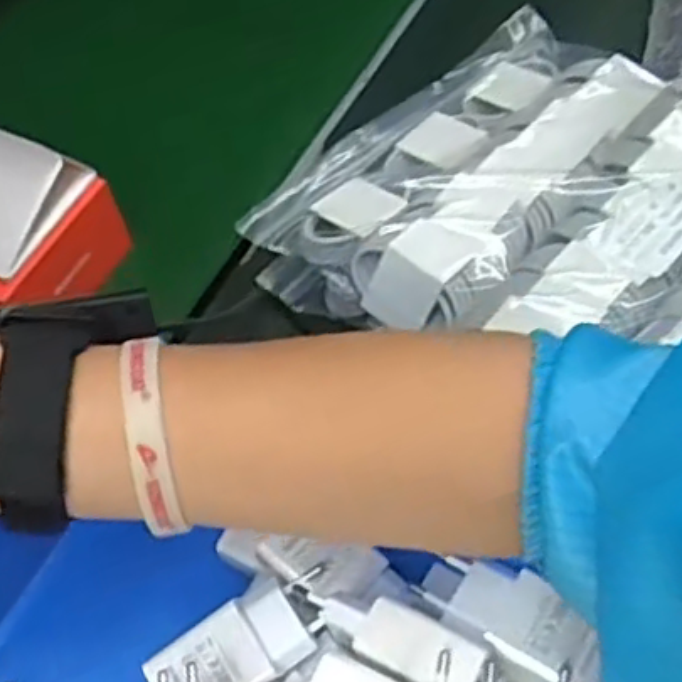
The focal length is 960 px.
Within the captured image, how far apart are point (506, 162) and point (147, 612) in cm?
28.6

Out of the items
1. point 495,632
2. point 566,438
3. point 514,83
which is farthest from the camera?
point 514,83

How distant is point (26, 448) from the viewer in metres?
0.302

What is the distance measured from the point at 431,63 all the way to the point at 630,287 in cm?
21.7

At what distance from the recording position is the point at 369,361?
327 mm

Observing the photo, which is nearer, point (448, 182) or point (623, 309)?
point (623, 309)

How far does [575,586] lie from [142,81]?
557 millimetres

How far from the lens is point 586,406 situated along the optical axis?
292 mm

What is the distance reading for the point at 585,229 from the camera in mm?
461

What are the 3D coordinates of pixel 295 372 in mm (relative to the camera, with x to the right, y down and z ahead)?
(-15, 11, 328)

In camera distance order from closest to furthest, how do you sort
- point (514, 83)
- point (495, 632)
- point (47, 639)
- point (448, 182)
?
point (495, 632)
point (47, 639)
point (448, 182)
point (514, 83)

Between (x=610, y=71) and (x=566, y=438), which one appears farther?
(x=610, y=71)

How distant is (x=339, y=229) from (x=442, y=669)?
0.231 metres

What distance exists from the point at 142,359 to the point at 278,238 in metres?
0.190

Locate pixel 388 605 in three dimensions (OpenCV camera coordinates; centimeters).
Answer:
(1.8, 9.9, 35.8)

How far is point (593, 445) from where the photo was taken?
0.285 m

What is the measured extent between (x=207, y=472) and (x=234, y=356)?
1.59 inches

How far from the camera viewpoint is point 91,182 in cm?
52.5

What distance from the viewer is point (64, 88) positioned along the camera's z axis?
72.6 cm

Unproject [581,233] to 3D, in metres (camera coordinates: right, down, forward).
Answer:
(0.115, -0.051, 0.461)

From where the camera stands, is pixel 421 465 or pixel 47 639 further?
pixel 47 639

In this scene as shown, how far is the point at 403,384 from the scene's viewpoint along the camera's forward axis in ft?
1.050

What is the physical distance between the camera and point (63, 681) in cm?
43.5
